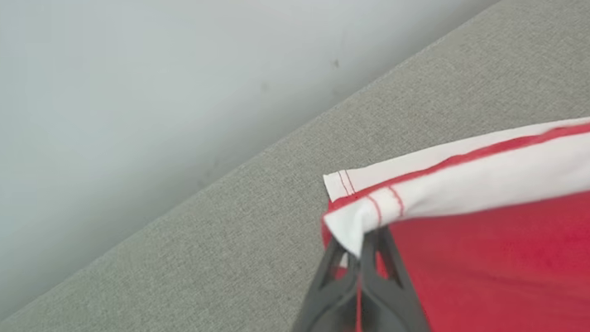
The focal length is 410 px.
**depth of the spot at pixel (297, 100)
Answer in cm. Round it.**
45

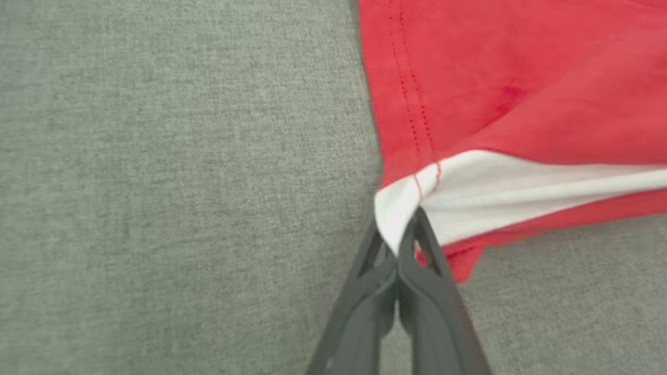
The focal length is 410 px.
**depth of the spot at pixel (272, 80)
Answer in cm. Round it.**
14

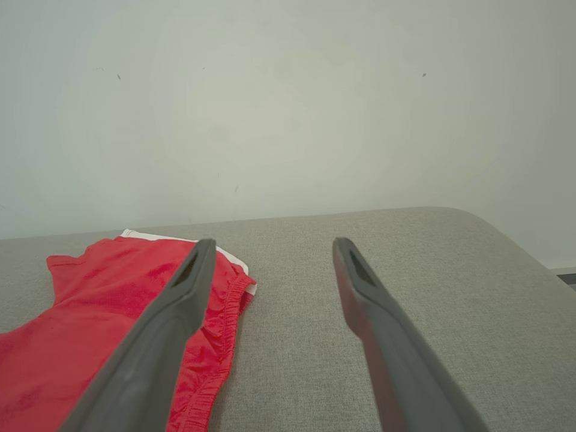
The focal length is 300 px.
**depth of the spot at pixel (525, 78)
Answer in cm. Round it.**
55

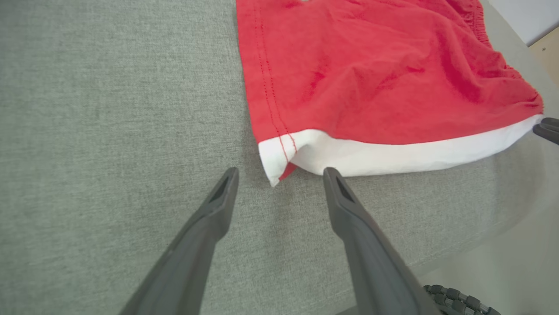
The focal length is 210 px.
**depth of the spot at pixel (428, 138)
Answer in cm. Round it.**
16

